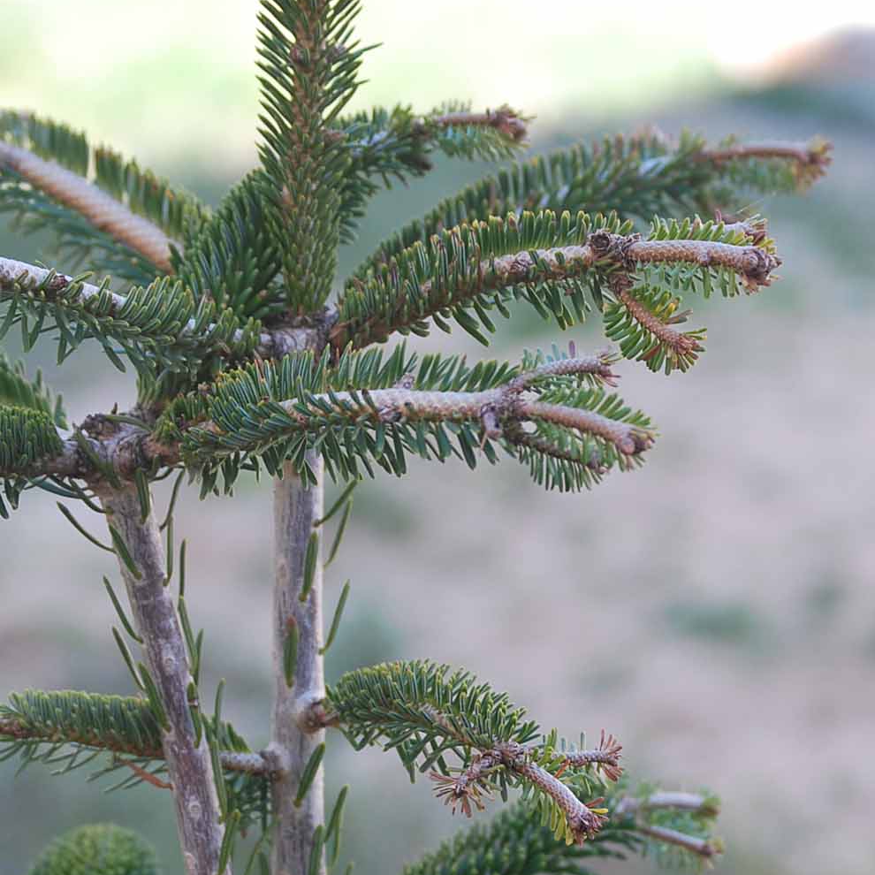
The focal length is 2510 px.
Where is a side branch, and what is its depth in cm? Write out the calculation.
Position in the image: (529, 274)
Edge pixels: (344, 304), (774, 254)
Size in the image = sqrt((774 - 344)^2 + (304 - 254)^2) = 433 px
Physical size: about 11.0 cm
Distance from the camera = focal length * physical size / size in the image = 2510 * 11.0 / 433 = 63.8 cm
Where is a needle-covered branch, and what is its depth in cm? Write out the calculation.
Position in the image: (409, 418)
Edge pixels: (160, 422), (643, 418)
Size in the image = sqrt((643 - 160)^2 + (422 - 418)^2) = 483 px
Physical size: about 12.3 cm
Distance from the camera = focal length * physical size / size in the image = 2510 * 12.3 / 483 = 63.9 cm
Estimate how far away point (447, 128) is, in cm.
75.4
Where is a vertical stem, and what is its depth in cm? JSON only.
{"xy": [295, 760], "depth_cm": 73.4}
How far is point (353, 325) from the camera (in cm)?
68.9
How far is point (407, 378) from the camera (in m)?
0.640
